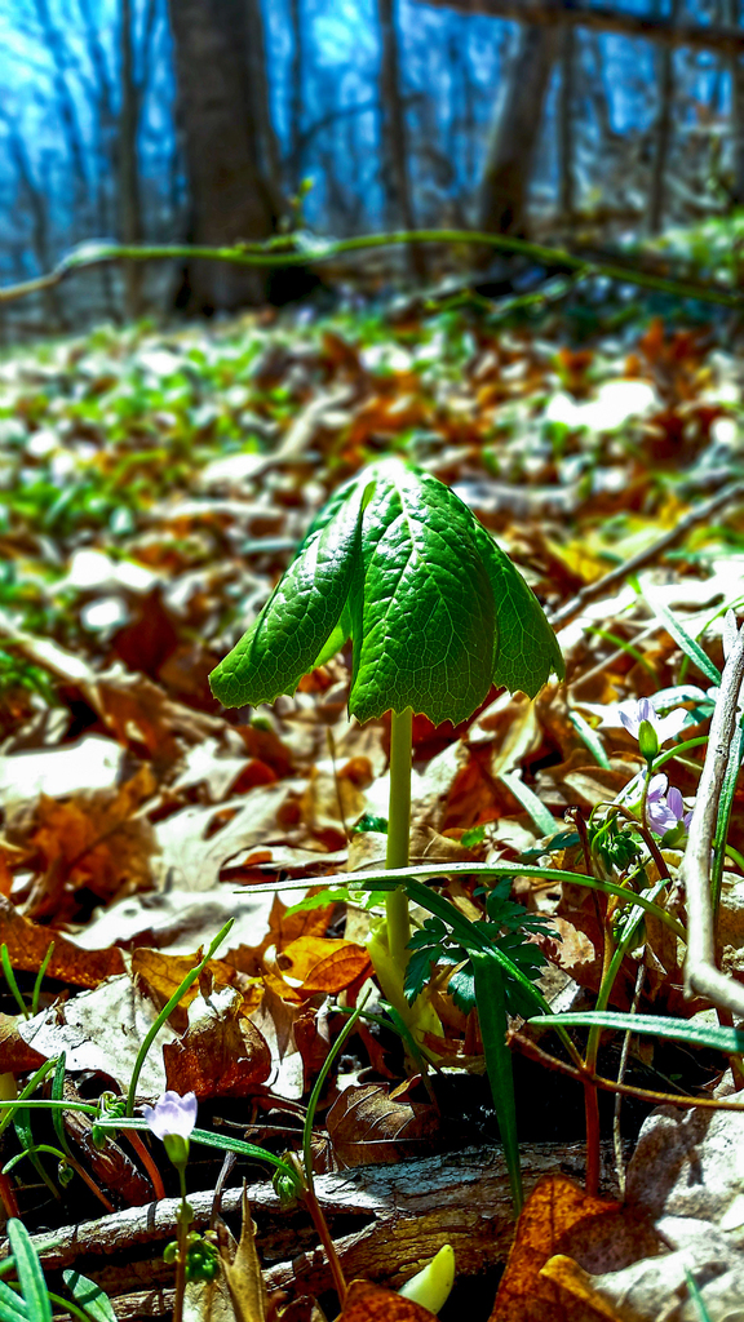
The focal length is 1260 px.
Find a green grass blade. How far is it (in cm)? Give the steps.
Location: (499, 1061)
Edge pixels: (483, 950), (518, 1215)
Apparent span = √((518 - 483)² + (1215 - 950)²) = 267 px
Real span ≈ 6.2 cm
Depth = focal length × real span / apparent span = 1260 × 6.2 / 267 = 29.3 cm
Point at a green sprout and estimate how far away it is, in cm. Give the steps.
Location: (395, 634)
Edge pixels: (388, 998), (401, 462)
Apparent span = √((401 - 388)² + (998 - 462)²) = 536 px
Real span ≈ 13.6 cm
Depth = focal length × real span / apparent span = 1260 × 13.6 / 536 = 32.0 cm
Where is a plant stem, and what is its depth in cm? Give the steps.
Location: (399, 832)
Edge pixels: (399, 965), (407, 708)
Apparent span = √((407 - 399)² + (965 - 708)²) = 257 px
Real span ≈ 6.8 cm
Depth = focal length × real span / apparent span = 1260 × 6.8 / 257 = 33.3 cm
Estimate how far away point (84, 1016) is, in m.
0.384
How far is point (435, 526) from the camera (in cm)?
31.7
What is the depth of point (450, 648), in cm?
30.3
